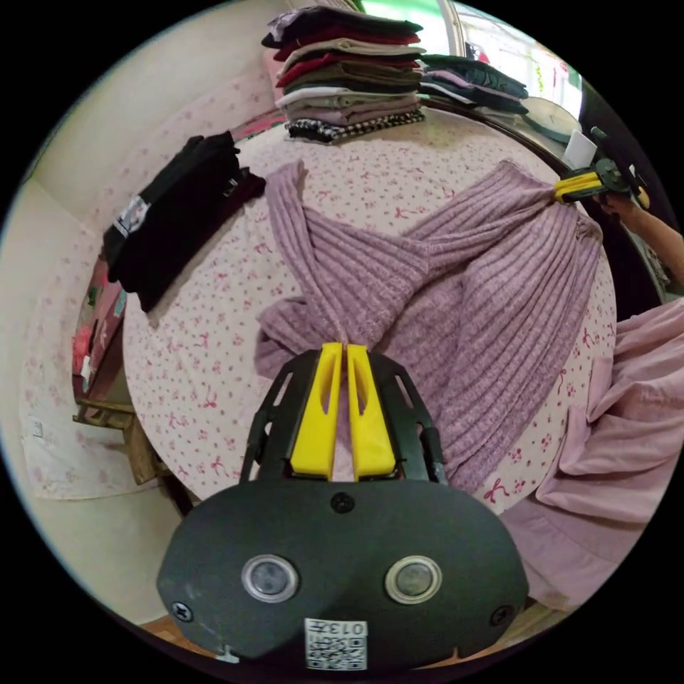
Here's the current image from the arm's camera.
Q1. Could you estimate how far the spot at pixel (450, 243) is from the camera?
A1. 20.5 centimeters

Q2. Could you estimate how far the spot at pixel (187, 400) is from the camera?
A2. 25.5 centimeters

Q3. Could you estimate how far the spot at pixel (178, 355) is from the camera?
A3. 28.2 centimeters

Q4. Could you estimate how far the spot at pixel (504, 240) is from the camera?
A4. 20.3 centimeters

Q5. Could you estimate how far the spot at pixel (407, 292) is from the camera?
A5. 20.5 centimeters

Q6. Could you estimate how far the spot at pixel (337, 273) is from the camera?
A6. 23.2 centimeters

